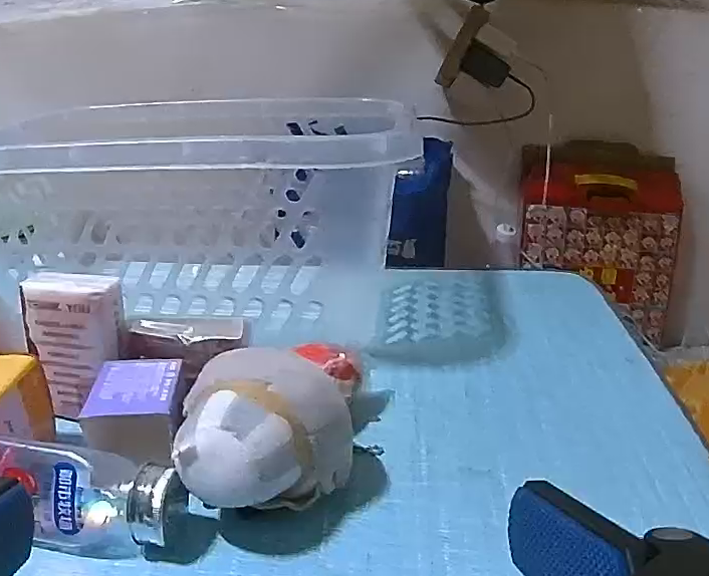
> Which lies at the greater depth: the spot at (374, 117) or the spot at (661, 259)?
The spot at (661, 259)
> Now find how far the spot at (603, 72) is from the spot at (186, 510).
1023 mm
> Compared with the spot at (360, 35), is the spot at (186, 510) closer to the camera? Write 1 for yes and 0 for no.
1
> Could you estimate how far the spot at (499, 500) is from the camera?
302 mm
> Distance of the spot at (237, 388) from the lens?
276 mm
